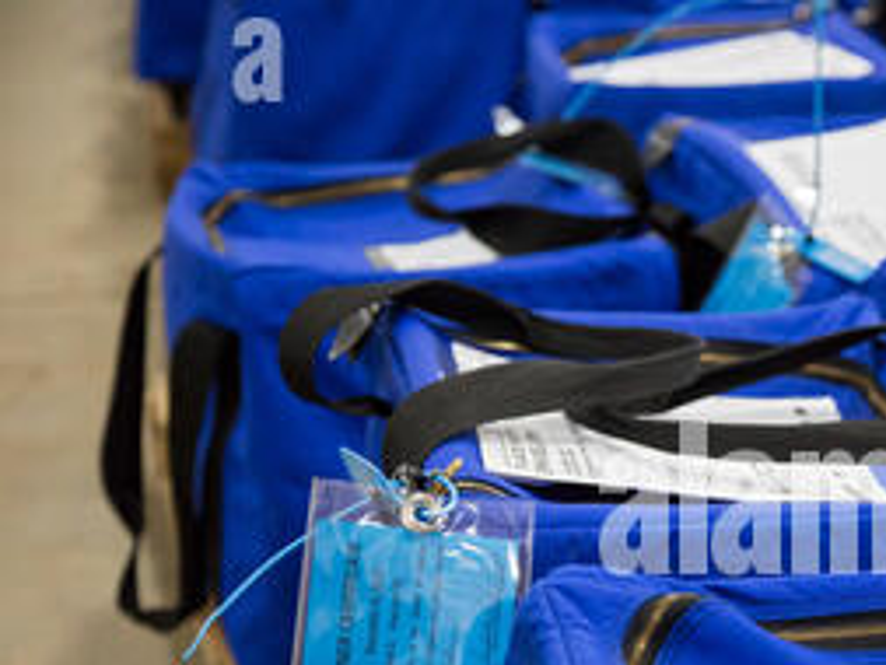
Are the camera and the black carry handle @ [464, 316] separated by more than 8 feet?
No.
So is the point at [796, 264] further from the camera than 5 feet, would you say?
Yes.
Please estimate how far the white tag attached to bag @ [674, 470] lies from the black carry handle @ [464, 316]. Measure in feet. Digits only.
0.7
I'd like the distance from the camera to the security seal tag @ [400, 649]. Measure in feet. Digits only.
4.7
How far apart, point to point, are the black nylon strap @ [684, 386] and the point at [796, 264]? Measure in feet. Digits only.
1.1
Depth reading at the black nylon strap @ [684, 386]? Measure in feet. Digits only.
5.4
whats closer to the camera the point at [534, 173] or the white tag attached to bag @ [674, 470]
white tag attached to bag @ [674, 470]
